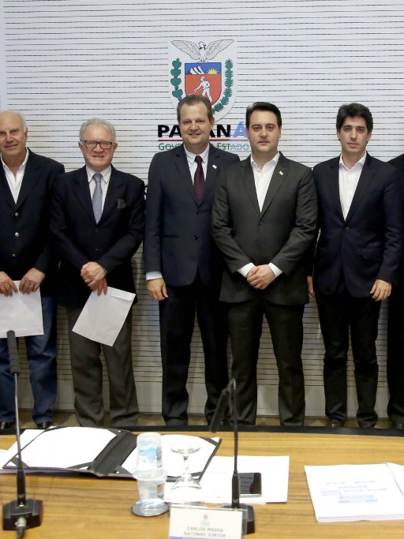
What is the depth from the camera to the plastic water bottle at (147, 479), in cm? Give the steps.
Opposite edges: (149, 432), (149, 517)
Actual size parallel to the image plane: about 21.3 cm
Size in the image = 517 - 432 = 85 px
Focal length: about 680 px
Distance = focal length * actual size / size in the image = 680 * 21.3 / 85 = 170.4 cm
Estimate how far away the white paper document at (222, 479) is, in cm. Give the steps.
Opposite edges: (200, 479), (289, 480)
Actual size parallel to the image plane: about 24.0 cm
Size in the image = sqrt((289 - 200)^2 + (480 - 479)^2) = 89 px
Distance = focal length * actual size / size in the image = 680 * 24.0 / 89 = 183.4 cm
